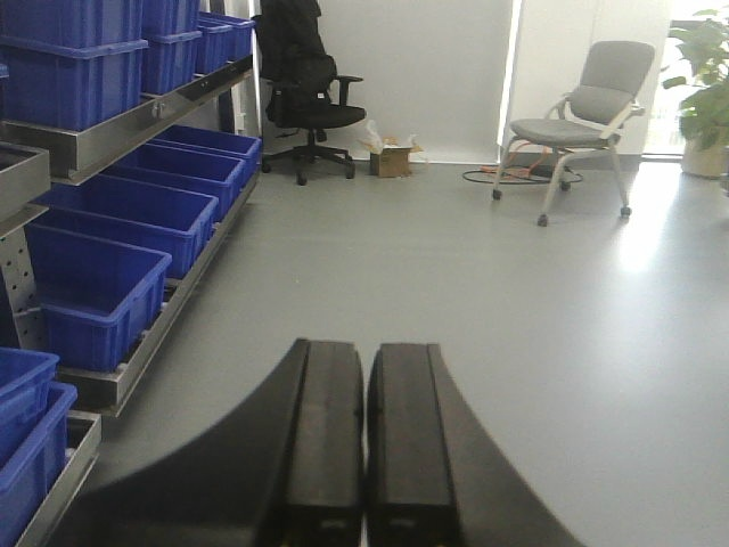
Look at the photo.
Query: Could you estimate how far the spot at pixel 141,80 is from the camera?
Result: 4.8ft
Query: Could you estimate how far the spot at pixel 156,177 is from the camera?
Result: 6.8ft
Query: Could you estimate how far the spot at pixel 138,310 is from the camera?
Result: 4.4ft
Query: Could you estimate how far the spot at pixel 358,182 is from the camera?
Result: 11.0ft
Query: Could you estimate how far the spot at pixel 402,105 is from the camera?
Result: 11.9ft
